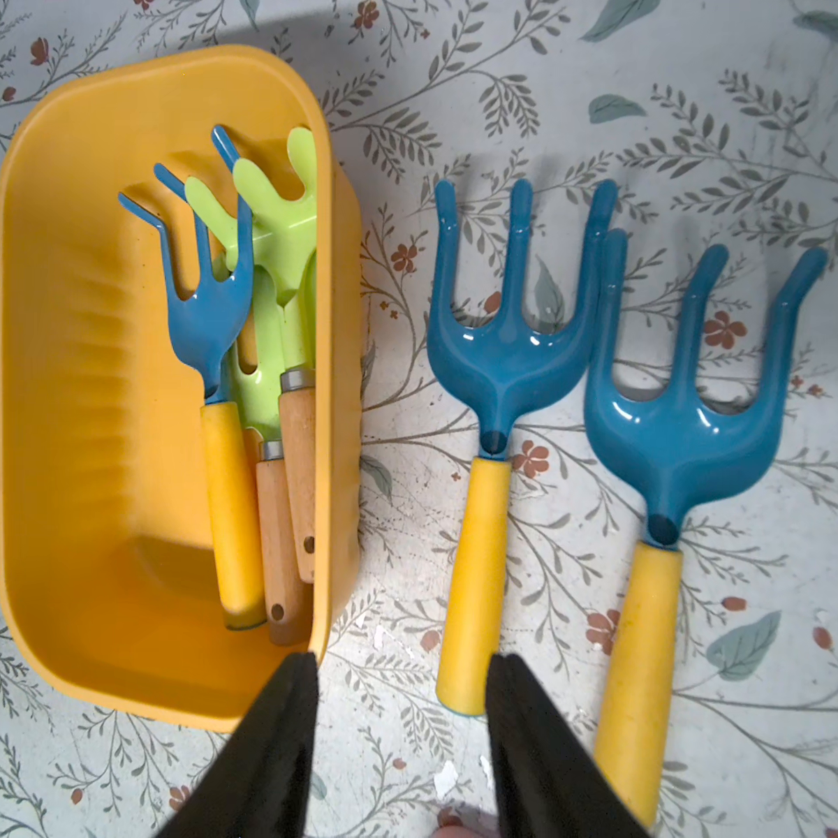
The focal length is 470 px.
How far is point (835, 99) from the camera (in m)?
0.18
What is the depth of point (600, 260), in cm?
20.4
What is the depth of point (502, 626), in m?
0.22
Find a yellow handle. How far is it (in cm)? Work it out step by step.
Position in the image: (471, 641)
Edges: (452, 583), (504, 590)
Span in pixels = √((504 − 452)² + (590 − 583)²) = 52 px
Actual span ≈ 2.3 cm
Depth = focal length × actual span ÷ span in pixels = 470 × 2.3 ÷ 52 = 20.8 cm
